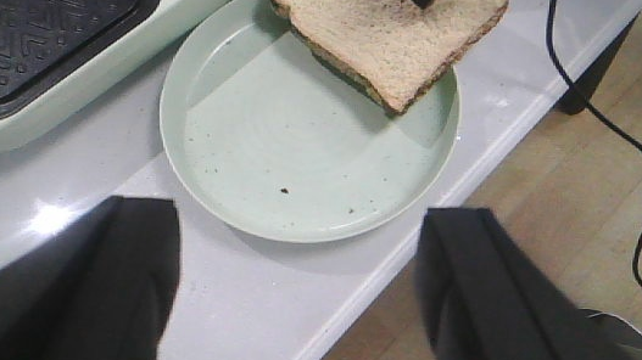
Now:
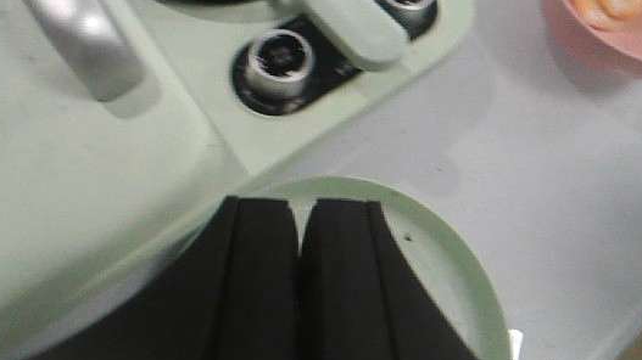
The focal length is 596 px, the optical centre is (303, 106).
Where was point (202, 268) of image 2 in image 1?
on the gripper
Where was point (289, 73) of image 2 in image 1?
out of view
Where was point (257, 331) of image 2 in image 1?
on the gripper
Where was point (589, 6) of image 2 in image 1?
out of view
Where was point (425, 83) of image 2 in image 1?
out of view
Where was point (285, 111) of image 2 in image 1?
out of view
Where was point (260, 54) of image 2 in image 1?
out of view
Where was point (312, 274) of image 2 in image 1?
on the gripper
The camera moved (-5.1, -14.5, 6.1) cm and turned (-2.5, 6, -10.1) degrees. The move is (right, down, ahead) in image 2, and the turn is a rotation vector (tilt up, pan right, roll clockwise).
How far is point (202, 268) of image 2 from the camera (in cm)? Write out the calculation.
Match in image 1: it moves with the camera, so can't triangulate
Depth by eye ~ 8.8 cm
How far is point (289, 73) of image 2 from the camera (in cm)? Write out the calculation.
Match in image 1: out of view, so can't triangulate
Depth by eye ~ 30.1 cm
